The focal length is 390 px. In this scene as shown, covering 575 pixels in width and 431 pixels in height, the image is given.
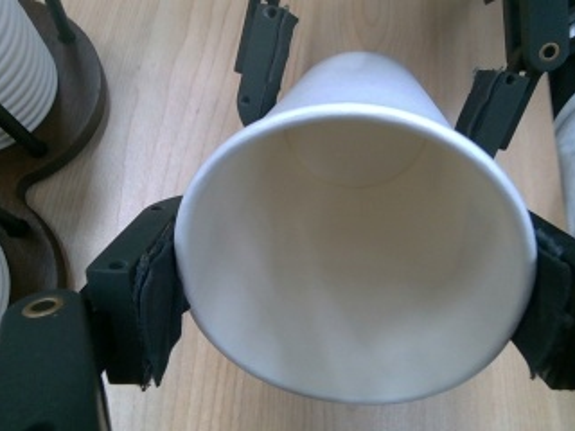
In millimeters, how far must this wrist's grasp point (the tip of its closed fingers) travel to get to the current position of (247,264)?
27

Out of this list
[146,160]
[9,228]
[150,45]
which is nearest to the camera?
[9,228]

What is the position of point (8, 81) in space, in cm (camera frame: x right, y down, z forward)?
(-11.1, -5.3, 15.5)

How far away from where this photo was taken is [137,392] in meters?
0.166

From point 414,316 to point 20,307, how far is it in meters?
0.082

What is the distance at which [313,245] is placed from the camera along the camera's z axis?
0.404ft

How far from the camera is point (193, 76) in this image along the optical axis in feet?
0.714

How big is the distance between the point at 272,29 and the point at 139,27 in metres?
0.140

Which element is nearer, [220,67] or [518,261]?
[518,261]

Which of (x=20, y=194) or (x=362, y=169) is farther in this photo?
(x=20, y=194)

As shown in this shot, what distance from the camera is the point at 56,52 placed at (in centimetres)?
19.6

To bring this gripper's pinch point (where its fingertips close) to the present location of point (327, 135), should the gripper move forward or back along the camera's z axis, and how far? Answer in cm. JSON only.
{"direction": "forward", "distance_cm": 3.3}

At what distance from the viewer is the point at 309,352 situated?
9.3 cm

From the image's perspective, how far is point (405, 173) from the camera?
0.146 m

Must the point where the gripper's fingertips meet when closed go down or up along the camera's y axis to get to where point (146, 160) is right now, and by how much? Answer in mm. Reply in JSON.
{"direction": "up", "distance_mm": 30}

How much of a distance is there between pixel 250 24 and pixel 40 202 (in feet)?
0.441

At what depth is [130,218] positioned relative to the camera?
18.8 centimetres

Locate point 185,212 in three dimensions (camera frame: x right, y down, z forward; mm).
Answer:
(-19, -1, 75)

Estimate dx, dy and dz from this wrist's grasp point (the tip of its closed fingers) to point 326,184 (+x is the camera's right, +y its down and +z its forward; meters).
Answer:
(0.005, -0.015, 0.045)

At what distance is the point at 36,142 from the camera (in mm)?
173

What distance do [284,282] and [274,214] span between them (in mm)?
25

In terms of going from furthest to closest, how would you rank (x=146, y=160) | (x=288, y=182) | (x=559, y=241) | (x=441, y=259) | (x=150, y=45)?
(x=150, y=45) > (x=146, y=160) > (x=288, y=182) > (x=441, y=259) > (x=559, y=241)

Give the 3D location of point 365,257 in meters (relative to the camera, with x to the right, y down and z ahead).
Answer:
(0.024, 0.013, 0.119)

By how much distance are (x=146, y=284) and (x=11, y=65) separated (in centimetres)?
13.9

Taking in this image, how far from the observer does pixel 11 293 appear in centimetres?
16.0

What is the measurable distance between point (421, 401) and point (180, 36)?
232mm

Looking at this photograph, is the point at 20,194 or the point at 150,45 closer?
the point at 20,194
